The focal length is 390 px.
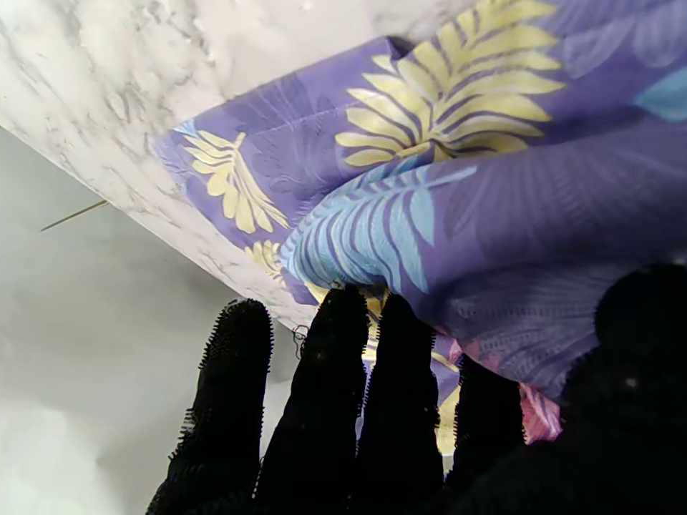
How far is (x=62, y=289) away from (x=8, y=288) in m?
0.052

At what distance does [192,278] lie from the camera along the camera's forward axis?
2.066ft

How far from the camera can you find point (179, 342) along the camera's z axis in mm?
621

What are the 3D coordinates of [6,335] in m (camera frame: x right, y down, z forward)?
(-0.392, 0.091, 0.483)

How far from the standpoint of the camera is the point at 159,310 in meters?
0.598

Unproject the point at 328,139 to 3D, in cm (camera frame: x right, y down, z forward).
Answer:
(-0.5, -4.5, 14.8)

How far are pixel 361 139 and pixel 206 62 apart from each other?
0.285 feet

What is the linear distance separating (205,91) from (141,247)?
1.507 feet

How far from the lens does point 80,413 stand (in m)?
0.527

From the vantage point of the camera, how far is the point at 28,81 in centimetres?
29.0

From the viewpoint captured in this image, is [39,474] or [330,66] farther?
[39,474]

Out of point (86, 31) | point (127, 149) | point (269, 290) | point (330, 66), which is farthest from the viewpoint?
point (269, 290)

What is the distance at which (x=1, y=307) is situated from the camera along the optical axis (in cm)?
48.4

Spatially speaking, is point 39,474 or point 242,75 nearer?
point 242,75

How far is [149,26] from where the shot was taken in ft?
0.569

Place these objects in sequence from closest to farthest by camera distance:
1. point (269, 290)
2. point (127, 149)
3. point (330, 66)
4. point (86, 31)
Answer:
point (330, 66), point (86, 31), point (127, 149), point (269, 290)

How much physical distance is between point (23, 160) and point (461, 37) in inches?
22.83

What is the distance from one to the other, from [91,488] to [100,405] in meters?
0.115

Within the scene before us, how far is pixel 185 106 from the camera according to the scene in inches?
8.33

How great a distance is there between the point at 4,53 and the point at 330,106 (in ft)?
0.867

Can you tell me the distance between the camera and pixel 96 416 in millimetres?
539

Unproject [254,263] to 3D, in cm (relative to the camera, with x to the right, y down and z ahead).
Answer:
(-8.5, 0.6, 38.8)

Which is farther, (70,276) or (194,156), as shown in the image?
(70,276)
